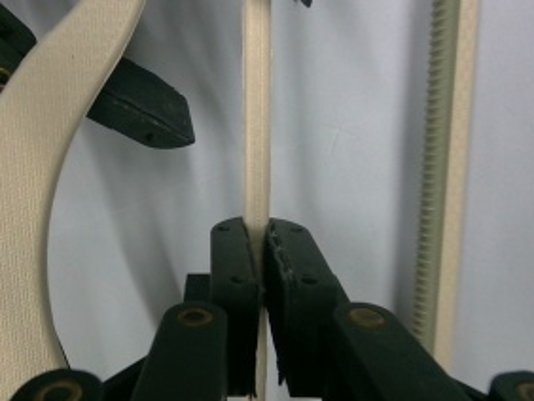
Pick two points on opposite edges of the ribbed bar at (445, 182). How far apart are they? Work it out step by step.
Actual size: about 1.1 cm
Edge pixels: (423, 181), (464, 184)
Size in the image = sqrt((464 - 423)^2 + (184 - 181)^2) = 41 px
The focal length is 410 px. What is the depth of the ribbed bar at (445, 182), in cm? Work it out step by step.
Depth = focal length * actual size / size in the image = 410 * 1.1 / 41 = 11.0 cm
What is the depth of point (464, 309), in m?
0.12
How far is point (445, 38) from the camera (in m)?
0.11
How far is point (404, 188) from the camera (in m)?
0.12
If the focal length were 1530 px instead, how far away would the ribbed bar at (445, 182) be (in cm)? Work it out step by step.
Depth = focal length * actual size / size in the image = 1530 * 1.1 / 41 = 41.0 cm
